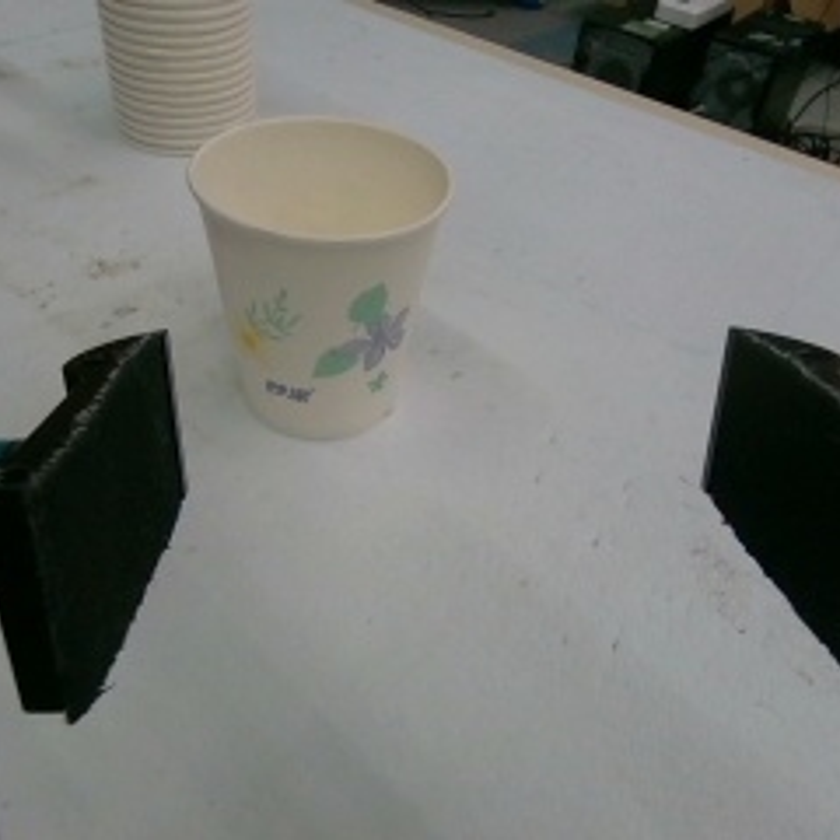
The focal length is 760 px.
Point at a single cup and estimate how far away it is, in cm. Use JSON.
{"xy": [327, 278], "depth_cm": 19.9}
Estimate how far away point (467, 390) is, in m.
0.27
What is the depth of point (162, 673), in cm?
18.7
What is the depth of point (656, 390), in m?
0.28
